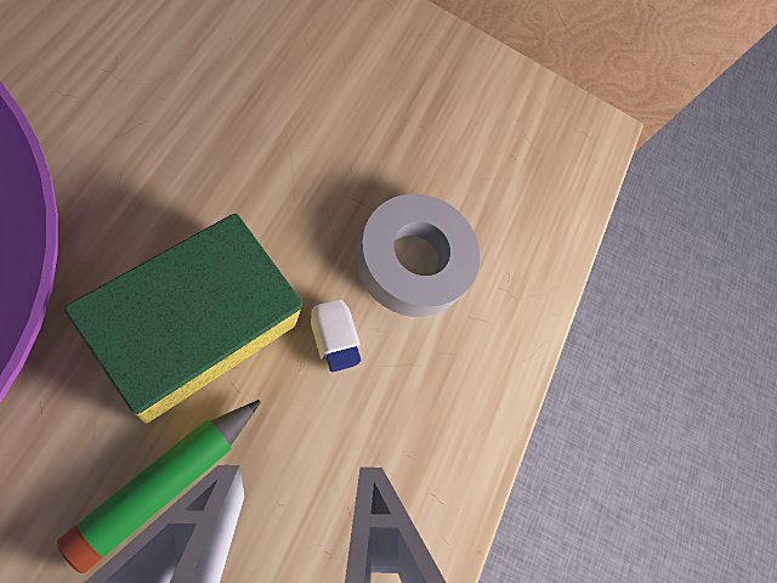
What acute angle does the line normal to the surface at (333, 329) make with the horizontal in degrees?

90°

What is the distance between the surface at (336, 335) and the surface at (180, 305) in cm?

7.7 cm

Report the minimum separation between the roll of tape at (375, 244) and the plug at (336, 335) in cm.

1.9 cm

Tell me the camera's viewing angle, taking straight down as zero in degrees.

24°

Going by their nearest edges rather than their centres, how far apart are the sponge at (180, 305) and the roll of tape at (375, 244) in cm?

4.4 cm

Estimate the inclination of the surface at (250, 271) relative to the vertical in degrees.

90°

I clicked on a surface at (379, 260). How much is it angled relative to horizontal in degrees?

0°

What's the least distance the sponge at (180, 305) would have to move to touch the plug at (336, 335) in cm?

0.8 cm

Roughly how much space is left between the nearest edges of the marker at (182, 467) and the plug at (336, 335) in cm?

3.7 cm

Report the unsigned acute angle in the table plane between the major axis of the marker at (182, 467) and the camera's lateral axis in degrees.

43°

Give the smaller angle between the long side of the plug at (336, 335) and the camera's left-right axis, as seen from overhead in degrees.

72°

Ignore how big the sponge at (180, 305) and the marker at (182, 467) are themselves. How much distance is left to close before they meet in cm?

1.5 cm

